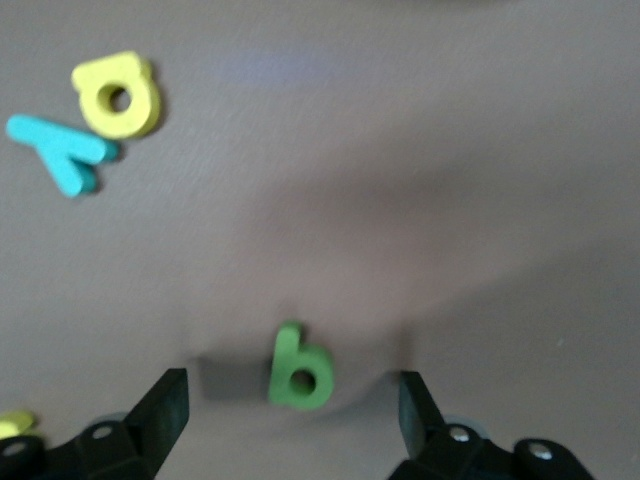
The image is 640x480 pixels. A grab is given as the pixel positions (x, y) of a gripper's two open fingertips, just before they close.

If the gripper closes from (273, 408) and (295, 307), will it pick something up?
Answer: Yes

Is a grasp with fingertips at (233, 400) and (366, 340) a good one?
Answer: Yes

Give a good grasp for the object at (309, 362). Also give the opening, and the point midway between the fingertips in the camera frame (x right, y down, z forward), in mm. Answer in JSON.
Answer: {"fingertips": [[246, 353], [363, 376]], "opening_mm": 46, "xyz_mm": [-7, 48, 151]}

